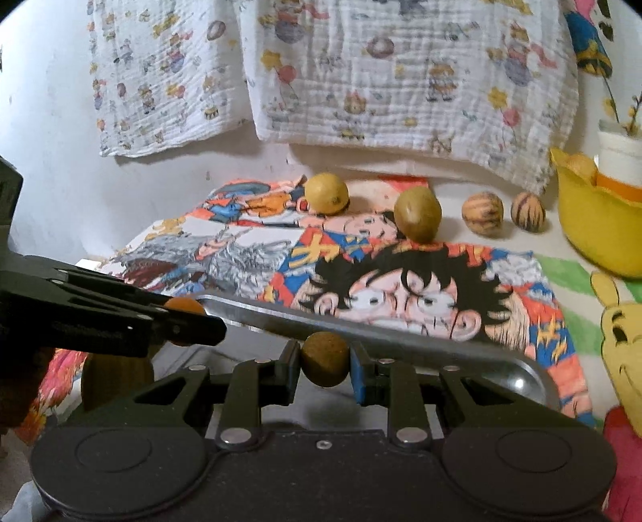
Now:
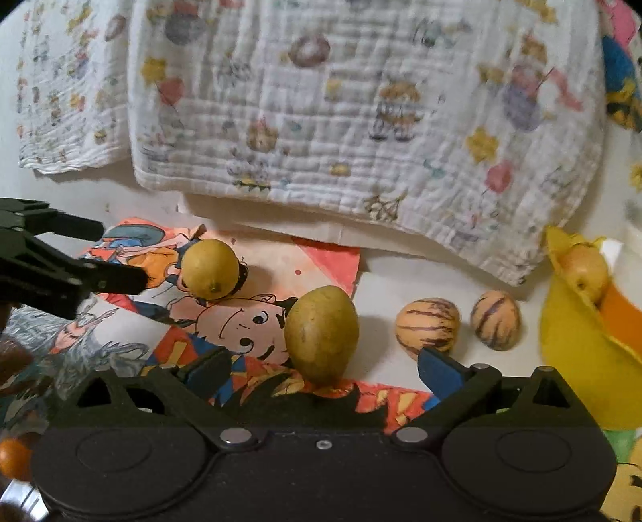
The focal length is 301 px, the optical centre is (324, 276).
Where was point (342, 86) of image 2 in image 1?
[405, 69]
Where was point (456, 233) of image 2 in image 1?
[490, 157]
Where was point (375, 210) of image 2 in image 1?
[436, 146]
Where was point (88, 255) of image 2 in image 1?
[205, 204]
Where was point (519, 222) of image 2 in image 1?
[531, 147]
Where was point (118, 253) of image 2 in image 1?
[236, 199]
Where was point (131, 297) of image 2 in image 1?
[260, 221]
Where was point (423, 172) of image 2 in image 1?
[463, 119]
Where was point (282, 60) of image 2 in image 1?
[363, 53]
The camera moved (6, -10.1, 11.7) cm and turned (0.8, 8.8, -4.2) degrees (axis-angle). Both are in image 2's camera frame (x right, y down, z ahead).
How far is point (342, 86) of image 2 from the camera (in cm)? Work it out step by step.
In image 1: (405, 69)
Lens distortion: too large to triangulate
Estimated depth ≈ 21.5 cm
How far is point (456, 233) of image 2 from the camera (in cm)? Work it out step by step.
In image 1: (490, 157)
Lens distortion: too large to triangulate
Estimated depth ≈ 25.1 cm
